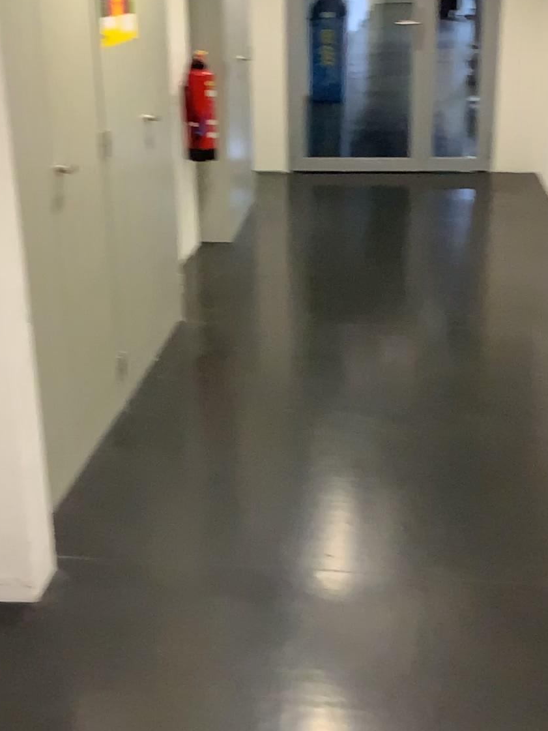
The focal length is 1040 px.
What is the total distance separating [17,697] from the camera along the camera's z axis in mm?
2348

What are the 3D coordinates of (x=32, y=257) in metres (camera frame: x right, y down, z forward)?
(-0.67, -0.30, 2.85)

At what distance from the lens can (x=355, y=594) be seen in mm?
2671

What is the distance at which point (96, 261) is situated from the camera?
340cm

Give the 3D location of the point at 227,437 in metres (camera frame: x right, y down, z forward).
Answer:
(-0.15, 0.24, 3.50)

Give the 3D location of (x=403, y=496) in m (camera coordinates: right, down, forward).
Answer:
(0.39, 0.39, 3.12)

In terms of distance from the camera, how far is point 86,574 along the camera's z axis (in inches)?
109

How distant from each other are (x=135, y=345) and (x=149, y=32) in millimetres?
1217

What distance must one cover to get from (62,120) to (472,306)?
7.52 feet

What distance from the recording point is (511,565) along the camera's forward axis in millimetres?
2775

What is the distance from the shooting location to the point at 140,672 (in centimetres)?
242

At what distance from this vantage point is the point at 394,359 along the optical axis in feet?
13.5

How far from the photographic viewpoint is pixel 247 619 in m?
2.59

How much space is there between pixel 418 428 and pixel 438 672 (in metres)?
1.25

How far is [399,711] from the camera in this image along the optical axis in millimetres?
2280
